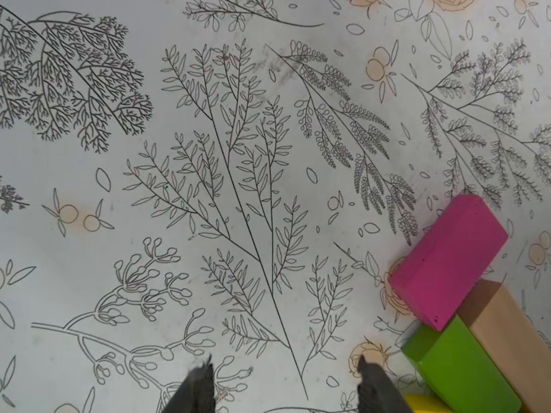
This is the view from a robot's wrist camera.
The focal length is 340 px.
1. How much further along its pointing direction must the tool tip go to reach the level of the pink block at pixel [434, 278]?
~65 mm
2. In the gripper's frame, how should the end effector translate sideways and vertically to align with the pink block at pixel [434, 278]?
right 75 mm and down 24 mm
